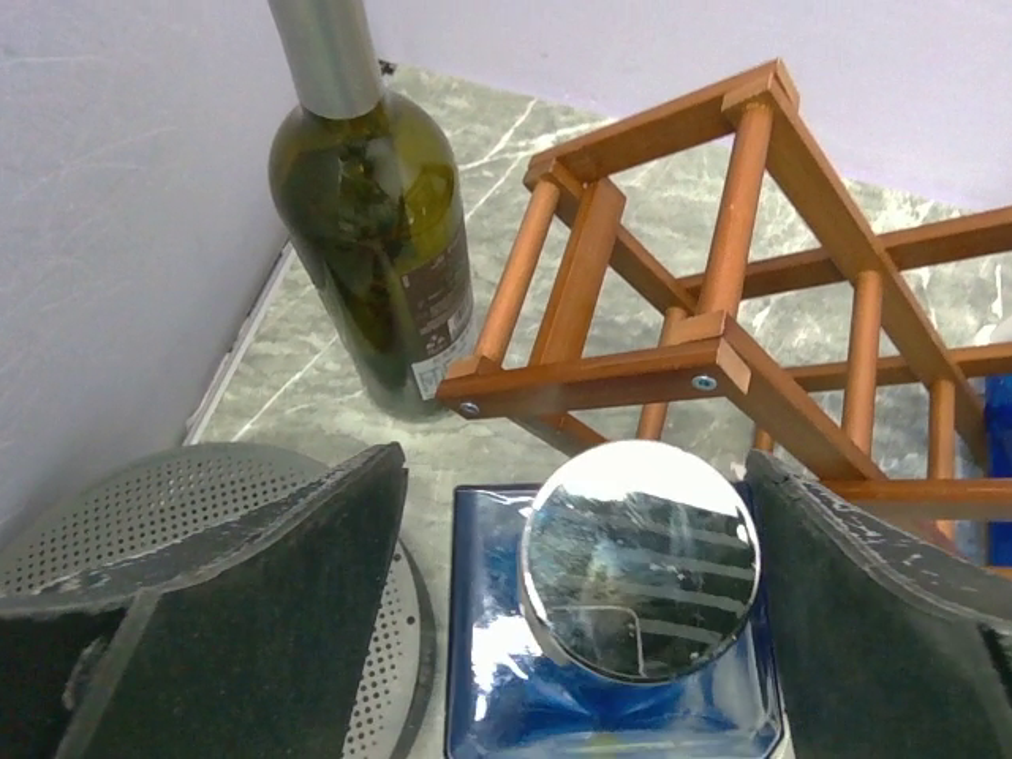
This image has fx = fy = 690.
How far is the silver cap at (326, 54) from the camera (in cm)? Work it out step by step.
Actual span: about 2.7 cm
Opposite edges: (290, 64), (372, 43)
Span in the image = sqrt((372 - 290)^2 + (64 - 43)^2) = 85 px
Distance = focal length * actual span / span in the image = 690 * 2.7 / 85 = 21.9 cm
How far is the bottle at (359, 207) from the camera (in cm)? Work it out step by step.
Actual span: about 7.1 cm
Opposite edges: (281, 219), (459, 192)
Span in the image = sqrt((459 - 281)^2 + (219 - 192)^2) = 180 px
Distance = focal length * actual span / span in the image = 690 * 7.1 / 180 = 27.2 cm
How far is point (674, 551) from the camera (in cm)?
10.2
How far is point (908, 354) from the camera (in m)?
0.36
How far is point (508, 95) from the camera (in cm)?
55.2
